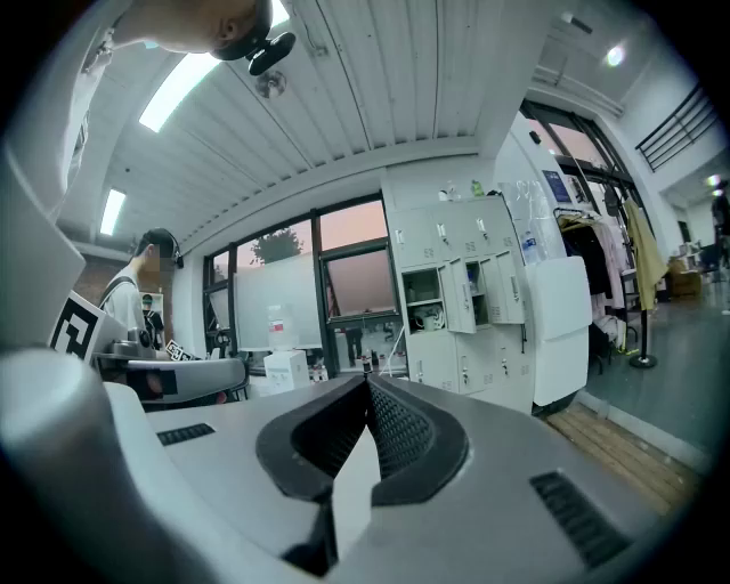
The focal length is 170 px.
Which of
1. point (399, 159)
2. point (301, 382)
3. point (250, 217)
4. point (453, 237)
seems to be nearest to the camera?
point (453, 237)

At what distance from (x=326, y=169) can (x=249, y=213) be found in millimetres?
1270

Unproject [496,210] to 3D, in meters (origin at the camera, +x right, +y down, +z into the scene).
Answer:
(0.958, -0.594, 1.012)

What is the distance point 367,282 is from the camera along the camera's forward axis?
6.616 feet

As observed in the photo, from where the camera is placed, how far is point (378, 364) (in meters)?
2.03

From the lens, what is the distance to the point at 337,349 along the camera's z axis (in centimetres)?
212.3

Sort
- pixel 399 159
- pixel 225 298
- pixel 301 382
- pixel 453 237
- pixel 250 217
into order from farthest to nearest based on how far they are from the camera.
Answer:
1. pixel 225 298
2. pixel 250 217
3. pixel 399 159
4. pixel 301 382
5. pixel 453 237

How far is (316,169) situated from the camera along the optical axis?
182.8 cm

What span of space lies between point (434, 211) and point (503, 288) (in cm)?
68.9

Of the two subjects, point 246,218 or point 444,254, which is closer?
point 444,254

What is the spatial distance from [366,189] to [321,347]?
2.00 metres

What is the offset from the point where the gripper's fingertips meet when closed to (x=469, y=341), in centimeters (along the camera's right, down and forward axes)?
(67.9, 26.5, 88.8)

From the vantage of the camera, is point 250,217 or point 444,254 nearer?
point 444,254

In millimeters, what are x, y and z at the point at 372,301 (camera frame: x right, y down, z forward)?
(89, 111, 1998)

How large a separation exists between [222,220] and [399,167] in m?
2.70

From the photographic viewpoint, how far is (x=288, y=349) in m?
1.50

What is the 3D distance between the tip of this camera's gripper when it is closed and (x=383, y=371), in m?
2.09

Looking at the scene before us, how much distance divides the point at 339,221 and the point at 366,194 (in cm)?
50.5

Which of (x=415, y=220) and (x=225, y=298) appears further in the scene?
(x=225, y=298)

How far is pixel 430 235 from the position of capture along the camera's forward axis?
43.93 inches

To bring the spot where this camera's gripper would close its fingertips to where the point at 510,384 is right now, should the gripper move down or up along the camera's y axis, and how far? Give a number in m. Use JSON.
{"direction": "down", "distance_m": 0.578}

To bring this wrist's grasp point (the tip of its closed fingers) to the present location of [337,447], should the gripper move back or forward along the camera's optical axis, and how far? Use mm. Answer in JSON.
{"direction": "back", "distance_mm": 30}

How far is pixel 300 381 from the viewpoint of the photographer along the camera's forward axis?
1.43 metres

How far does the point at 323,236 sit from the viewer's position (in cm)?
220.1

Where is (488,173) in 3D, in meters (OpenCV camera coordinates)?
(1.382, -1.320, 1.465)

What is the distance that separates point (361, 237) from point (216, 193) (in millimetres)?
2102

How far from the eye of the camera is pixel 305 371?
1.55m
